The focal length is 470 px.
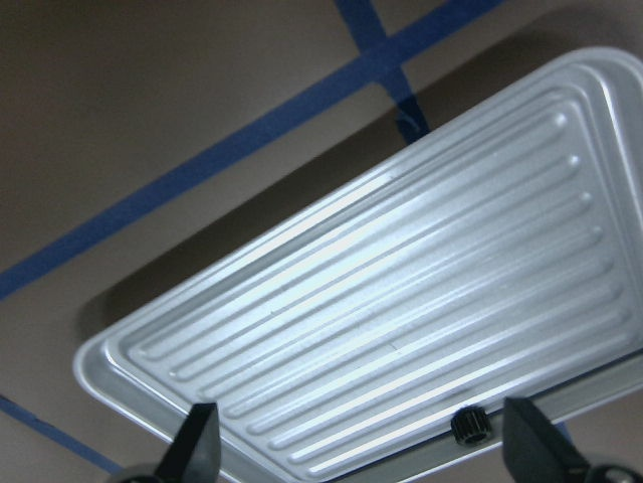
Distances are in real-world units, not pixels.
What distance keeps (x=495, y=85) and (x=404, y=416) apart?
0.186 meters

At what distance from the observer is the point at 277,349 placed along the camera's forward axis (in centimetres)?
22.8

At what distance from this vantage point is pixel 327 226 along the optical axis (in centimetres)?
19.0

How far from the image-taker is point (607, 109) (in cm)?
16.8

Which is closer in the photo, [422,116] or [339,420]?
[422,116]

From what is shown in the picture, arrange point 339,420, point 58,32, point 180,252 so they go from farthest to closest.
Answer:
point 339,420
point 180,252
point 58,32

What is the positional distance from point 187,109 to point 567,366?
0.233m

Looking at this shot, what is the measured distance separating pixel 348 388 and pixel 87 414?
0.139 meters

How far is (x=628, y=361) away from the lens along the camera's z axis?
0.254 metres

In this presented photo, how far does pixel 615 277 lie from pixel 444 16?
14.9 cm

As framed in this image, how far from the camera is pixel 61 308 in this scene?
0.205m

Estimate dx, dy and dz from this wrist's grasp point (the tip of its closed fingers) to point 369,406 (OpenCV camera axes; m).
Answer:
(0.014, 0.033, 0.099)

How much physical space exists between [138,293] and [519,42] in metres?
0.178

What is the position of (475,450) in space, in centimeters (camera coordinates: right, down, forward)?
(8.9, 12.2, 27.3)

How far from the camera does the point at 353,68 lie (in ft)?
0.515

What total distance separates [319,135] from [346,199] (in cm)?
2.7

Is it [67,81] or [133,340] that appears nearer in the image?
[67,81]

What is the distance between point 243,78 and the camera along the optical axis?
0.156 m

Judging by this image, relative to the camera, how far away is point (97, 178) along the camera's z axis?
0.172 metres

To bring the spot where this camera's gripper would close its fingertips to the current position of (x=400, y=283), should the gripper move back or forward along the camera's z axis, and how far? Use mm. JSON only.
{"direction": "forward", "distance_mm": 50}

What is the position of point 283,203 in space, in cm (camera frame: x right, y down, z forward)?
(-1.6, -1.5, 18.4)

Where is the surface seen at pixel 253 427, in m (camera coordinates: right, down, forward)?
(-0.039, 0.104, 0.261)

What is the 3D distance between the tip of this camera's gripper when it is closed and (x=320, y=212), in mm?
74

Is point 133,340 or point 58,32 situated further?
point 133,340

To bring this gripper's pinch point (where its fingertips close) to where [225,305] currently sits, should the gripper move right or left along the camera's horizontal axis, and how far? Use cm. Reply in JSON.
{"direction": "left", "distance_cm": 5.6}

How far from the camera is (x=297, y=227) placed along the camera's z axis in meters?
0.188

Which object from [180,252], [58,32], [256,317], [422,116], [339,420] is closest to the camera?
[58,32]
